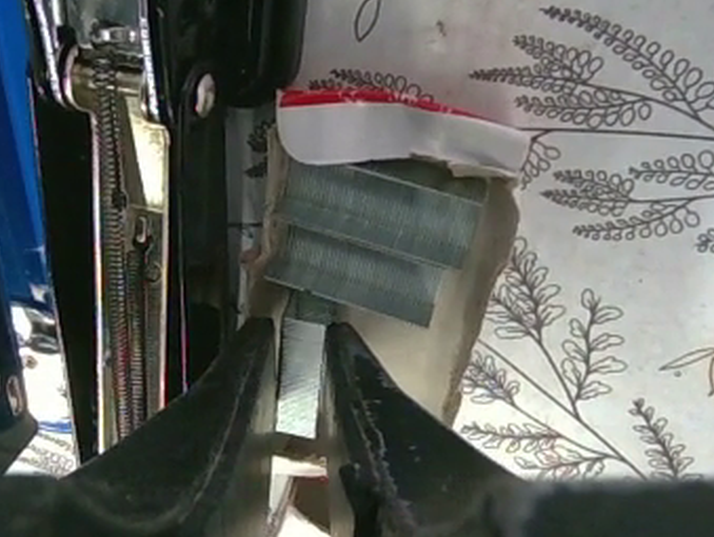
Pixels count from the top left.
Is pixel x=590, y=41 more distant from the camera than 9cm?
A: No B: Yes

B

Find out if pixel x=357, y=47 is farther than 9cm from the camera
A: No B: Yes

B

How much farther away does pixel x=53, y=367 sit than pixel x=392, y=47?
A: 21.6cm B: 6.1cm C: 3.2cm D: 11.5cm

C

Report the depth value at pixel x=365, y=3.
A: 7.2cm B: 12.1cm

B

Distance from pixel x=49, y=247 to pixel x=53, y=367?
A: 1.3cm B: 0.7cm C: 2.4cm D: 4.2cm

D

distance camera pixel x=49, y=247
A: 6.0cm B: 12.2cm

B

